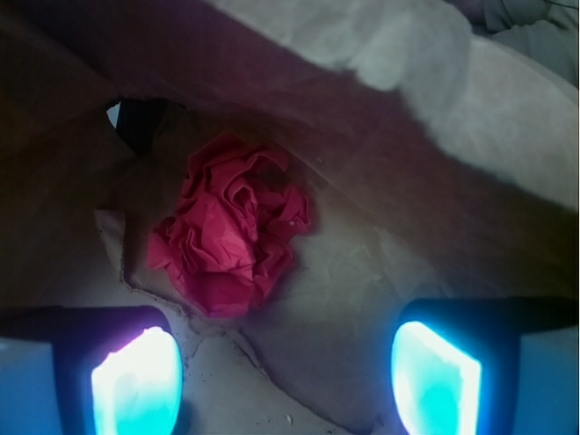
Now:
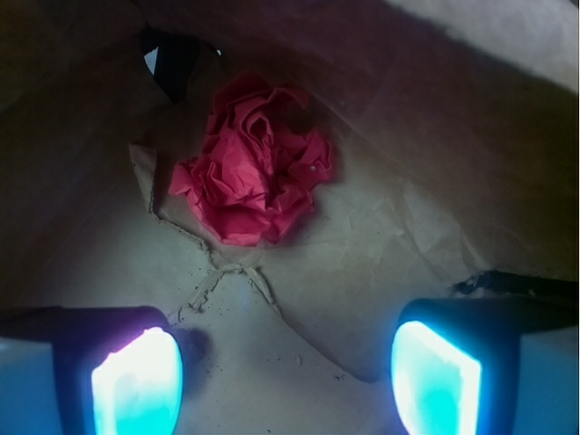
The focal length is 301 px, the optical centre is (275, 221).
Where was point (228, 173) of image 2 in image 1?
[211, 243]
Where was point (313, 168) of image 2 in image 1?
[291, 223]
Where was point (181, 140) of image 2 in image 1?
[150, 196]
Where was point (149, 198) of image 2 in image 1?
[120, 267]
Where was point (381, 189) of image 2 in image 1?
[357, 237]
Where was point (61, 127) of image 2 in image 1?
[14, 190]
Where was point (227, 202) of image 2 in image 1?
[208, 268]
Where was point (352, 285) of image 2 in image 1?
[337, 336]
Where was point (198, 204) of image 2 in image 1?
[180, 277]
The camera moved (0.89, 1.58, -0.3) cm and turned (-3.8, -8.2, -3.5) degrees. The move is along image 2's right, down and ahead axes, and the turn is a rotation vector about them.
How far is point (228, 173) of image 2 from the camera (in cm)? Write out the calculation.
Match in image 1: (211, 243)
Lens distortion: small
Without the rotation = (211, 243) rotated by (3.8, 8.2, 3.5) degrees = (254, 220)
Disparity in y = 220 - 173 = 47 px
Pixels from centre = 220 - 221 = -1 px
Depth = (focal length * move down - pixels from centre * move ahead) / disparity = (301 * 1.58 - (-1) * (-0.3)) / 47 = (475.58 - 0.3) / 47 = 475.28 / 47 = 10.1 cm
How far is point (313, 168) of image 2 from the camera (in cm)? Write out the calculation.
Match in image 1: (291, 223)
Lens distortion: small
Without the rotation = (291, 223) rotated by (3.8, 8.2, 3.5) degrees = (335, 205)
Disparity in y = 205 - 168 = 37 px
Pixels from centre = 205 - 221 = -16 px
Depth = (focal length * move down - pixels from centre * move ahead) / disparity = (301 * 1.58 - (-16) * (-0.3)) / 37 = (475.58 - 4.8) / 37 = 470.78 / 37 = 12.7 cm
